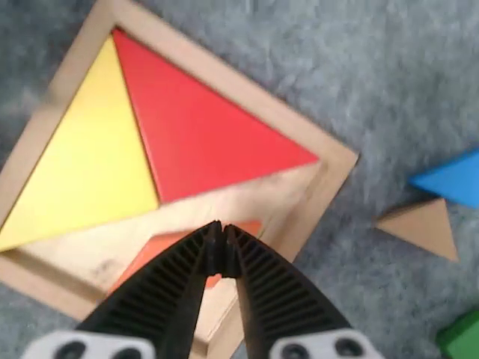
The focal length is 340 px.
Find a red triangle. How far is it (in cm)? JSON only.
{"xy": [205, 145], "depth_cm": 14.4}
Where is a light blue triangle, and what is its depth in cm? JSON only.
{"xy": [454, 181], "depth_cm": 15.5}
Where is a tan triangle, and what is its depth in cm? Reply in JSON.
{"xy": [421, 224], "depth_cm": 15.7}
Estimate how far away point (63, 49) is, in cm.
13.9
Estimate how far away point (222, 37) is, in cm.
14.5
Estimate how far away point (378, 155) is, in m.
0.158
